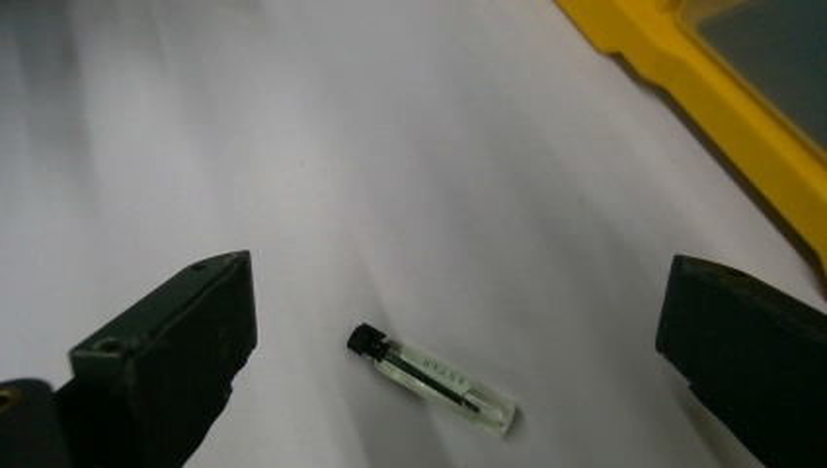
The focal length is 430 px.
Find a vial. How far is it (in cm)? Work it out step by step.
Position in the image: (424, 375)
Edge pixels: (351, 335), (510, 422)
Size in pixels = √((510 − 351)² + (422 − 335)²) = 181 px
Real size ≈ 5.2 cm
Distance = focal length × real size ÷ size in pixels = 430 × 5.2 ÷ 181 = 12.4 cm
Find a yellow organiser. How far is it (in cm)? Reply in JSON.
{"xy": [734, 53], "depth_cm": 14.4}
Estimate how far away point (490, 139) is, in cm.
16.7
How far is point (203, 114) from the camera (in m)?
0.176
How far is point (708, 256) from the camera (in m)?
0.145
